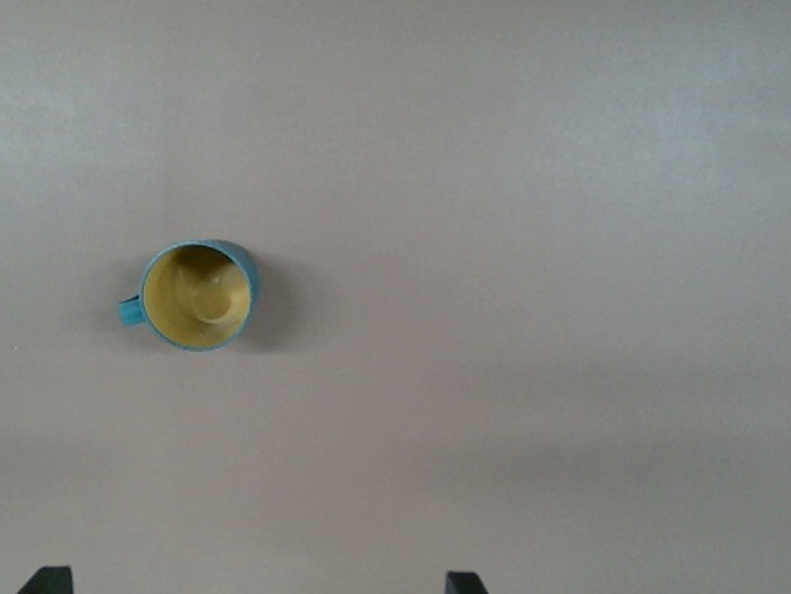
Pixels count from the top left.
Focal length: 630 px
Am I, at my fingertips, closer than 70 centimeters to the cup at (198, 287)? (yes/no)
yes

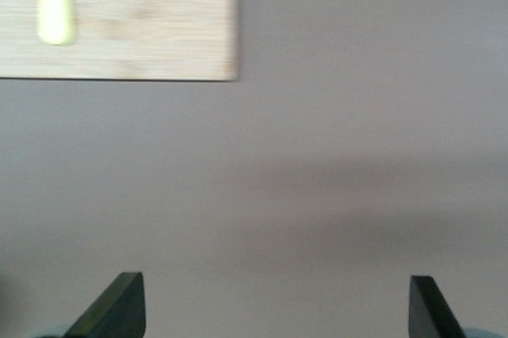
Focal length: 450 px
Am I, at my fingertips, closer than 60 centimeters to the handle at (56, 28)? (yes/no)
yes

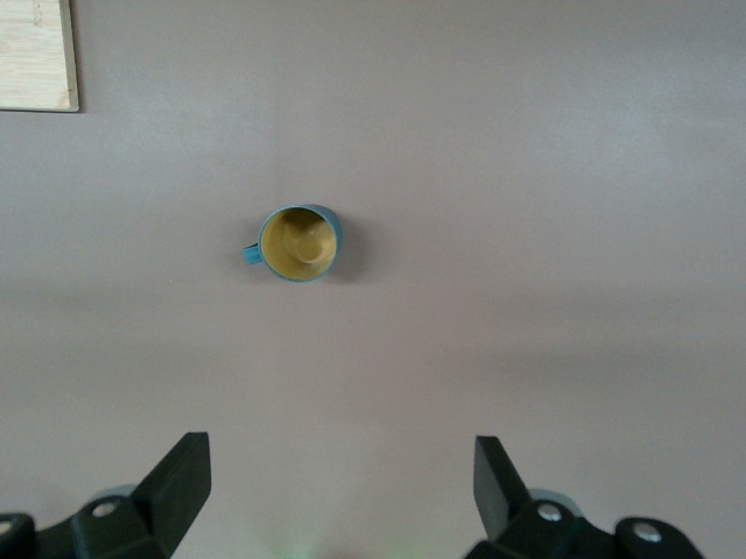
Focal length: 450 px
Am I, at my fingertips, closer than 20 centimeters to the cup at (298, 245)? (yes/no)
no

